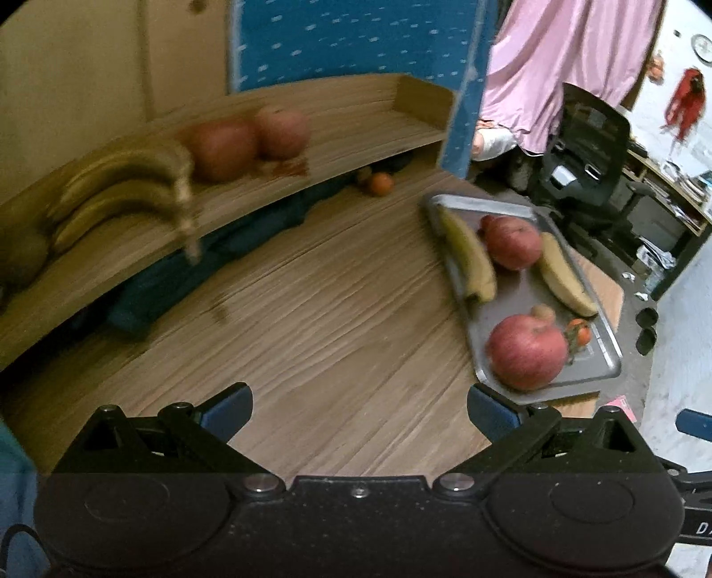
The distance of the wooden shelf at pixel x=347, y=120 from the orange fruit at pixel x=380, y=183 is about 11.2 cm.
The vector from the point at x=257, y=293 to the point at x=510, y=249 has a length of 26.2 cm.
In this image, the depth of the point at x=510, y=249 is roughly 32.8 cm.
